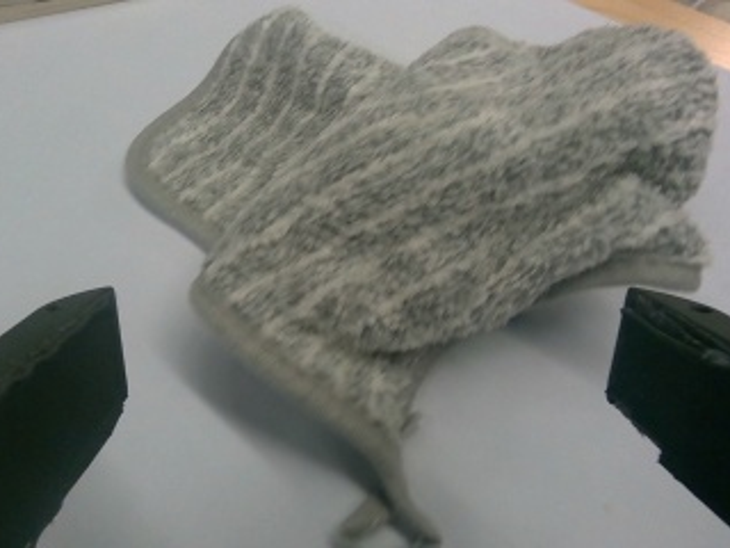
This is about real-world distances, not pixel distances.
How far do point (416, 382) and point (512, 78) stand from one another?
0.340 ft

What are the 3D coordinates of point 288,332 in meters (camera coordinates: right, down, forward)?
(-0.021, 0.016, 0.135)

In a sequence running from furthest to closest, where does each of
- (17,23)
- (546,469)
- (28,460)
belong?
(17,23) → (546,469) → (28,460)

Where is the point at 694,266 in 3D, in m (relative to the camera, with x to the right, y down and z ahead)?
(0.097, -0.002, 0.154)

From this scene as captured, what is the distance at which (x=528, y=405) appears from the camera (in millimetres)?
174

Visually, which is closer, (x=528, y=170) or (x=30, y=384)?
(x=30, y=384)

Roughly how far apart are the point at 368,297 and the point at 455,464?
0.062 meters

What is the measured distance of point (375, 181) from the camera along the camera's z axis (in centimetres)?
14.5

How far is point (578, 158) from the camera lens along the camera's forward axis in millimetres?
149

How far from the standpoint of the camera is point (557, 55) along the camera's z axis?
6.57 inches

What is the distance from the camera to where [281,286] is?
0.452 ft

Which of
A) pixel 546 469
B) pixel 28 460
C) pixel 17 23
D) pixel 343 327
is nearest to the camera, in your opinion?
pixel 28 460

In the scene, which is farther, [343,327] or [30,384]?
[343,327]

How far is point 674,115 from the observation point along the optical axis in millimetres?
150

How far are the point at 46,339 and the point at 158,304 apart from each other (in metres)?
0.115

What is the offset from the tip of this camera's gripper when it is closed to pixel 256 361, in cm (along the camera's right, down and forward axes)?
(-2.7, 1.7, 1.7)

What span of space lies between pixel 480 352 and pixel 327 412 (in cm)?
7.1

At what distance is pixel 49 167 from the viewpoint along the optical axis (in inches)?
7.94

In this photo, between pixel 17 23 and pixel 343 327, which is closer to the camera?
pixel 343 327

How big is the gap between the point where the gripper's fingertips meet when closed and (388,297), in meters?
0.035

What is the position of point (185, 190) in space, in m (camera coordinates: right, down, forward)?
(-0.076, -0.035, 0.203)

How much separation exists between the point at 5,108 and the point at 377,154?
0.621 ft

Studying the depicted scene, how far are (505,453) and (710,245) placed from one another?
0.133 metres

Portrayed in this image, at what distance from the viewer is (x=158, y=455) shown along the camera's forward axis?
0.150m

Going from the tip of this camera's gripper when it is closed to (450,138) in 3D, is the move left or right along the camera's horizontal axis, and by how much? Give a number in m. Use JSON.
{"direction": "right", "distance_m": 0.026}

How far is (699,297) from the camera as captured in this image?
0.672 ft

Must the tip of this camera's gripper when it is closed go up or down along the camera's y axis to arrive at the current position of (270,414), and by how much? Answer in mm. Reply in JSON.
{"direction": "down", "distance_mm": 40}
